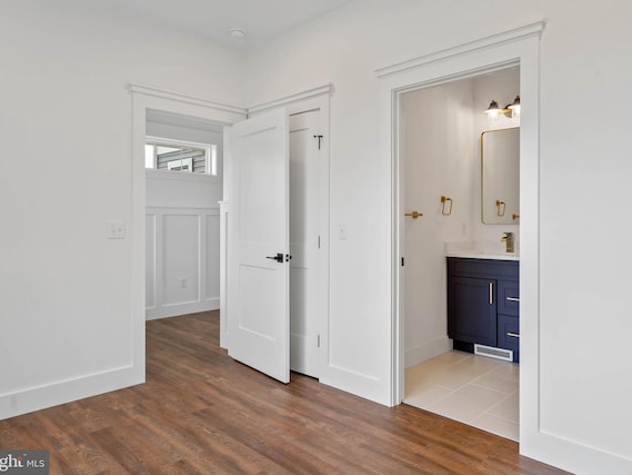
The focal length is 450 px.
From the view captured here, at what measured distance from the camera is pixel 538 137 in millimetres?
2220

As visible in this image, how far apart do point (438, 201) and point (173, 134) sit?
11.8ft

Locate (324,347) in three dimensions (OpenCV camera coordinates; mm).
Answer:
(67, 811, 3343)

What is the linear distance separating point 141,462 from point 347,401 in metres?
1.31

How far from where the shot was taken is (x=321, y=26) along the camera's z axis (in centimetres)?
336

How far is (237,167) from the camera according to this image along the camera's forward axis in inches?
152

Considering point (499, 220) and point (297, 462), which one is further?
point (499, 220)

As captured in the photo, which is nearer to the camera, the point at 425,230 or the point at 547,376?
the point at 547,376

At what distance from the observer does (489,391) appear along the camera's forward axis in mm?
3147

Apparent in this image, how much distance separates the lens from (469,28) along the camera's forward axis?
2517mm

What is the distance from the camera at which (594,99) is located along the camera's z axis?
2051mm

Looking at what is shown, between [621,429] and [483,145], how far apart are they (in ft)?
9.62

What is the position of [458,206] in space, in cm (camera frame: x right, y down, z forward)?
(135, -30, 426)

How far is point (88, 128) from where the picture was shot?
10.2 ft

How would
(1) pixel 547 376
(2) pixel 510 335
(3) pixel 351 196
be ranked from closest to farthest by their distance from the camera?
(1) pixel 547 376 < (3) pixel 351 196 < (2) pixel 510 335

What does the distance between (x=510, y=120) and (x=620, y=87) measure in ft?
7.42

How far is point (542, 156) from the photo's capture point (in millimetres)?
2215

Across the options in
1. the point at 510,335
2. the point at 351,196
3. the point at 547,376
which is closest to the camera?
the point at 547,376

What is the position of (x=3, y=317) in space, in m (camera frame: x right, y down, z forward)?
(-1.90, 0.49, 2.82)

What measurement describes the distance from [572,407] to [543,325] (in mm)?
400

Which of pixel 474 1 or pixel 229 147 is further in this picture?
pixel 229 147

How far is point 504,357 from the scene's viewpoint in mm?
3867

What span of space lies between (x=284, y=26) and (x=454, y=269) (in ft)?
8.24
